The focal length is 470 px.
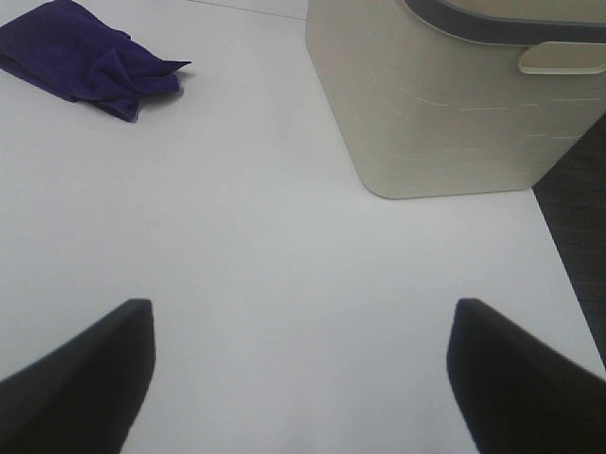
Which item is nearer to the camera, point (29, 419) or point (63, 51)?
point (29, 419)

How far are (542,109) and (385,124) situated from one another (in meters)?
0.134

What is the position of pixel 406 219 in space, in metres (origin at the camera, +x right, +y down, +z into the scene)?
(0.103, 0.009, 0.471)

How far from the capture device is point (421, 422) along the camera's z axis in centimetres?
35.0

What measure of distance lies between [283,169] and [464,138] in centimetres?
17.9

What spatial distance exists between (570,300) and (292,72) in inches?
15.75

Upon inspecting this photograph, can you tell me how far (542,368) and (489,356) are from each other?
16 millimetres

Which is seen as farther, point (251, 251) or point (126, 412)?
point (251, 251)

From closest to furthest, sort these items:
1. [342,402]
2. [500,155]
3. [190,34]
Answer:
1. [342,402]
2. [500,155]
3. [190,34]

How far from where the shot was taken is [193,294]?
0.392 meters

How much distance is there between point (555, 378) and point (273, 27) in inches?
25.59

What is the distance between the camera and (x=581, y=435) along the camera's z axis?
75mm

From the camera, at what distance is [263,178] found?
0.483 meters

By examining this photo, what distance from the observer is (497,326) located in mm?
100

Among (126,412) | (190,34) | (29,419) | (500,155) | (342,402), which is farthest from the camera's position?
(190,34)

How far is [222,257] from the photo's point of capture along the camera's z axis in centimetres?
41.8

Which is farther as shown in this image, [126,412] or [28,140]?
[28,140]

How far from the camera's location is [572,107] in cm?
42.4

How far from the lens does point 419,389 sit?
36.6 cm

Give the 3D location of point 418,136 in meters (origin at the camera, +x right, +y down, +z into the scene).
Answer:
(0.101, -0.065, 0.414)

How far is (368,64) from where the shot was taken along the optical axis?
0.438m

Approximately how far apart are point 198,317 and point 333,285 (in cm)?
11.7

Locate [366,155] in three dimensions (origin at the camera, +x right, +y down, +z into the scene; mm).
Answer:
(64, -55, 473)
